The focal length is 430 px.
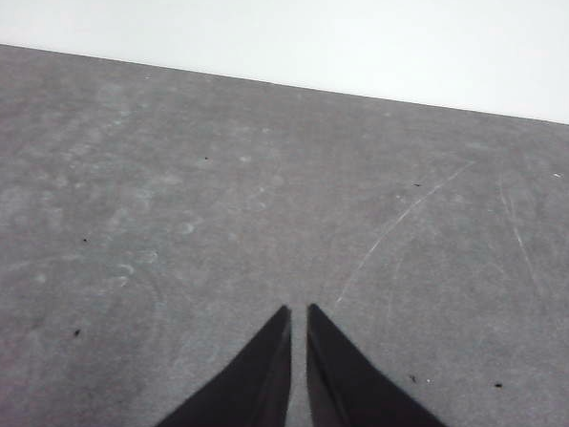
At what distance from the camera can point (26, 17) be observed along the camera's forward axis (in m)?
0.636

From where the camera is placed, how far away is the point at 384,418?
69 millimetres

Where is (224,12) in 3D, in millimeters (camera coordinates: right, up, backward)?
(-84, 282, -613)

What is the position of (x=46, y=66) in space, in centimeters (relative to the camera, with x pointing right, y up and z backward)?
(-33.7, 20.8, -62.3)

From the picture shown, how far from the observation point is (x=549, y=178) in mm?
520

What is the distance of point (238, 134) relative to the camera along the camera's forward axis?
0.512 metres

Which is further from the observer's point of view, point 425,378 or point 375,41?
point 375,41

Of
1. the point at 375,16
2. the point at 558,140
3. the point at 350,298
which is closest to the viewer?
the point at 350,298

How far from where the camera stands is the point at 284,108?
611 mm

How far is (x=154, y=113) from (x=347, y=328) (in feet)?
1.240

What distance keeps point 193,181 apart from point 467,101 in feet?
1.541

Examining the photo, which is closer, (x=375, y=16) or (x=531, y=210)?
(x=531, y=210)

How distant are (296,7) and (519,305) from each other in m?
0.483

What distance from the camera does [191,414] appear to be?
7.2cm

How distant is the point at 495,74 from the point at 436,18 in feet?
0.408

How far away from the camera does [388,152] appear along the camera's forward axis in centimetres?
52.3

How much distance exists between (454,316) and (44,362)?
257 millimetres

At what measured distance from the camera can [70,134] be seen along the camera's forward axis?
1.498ft

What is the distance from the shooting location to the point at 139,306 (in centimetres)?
27.4

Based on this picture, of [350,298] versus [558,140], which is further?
[558,140]

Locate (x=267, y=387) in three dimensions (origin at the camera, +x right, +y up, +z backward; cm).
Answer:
(-0.3, -3.3, -8.1)

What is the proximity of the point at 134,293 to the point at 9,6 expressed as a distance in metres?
0.574

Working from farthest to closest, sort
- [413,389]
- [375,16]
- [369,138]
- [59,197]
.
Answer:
[375,16] > [369,138] > [59,197] > [413,389]
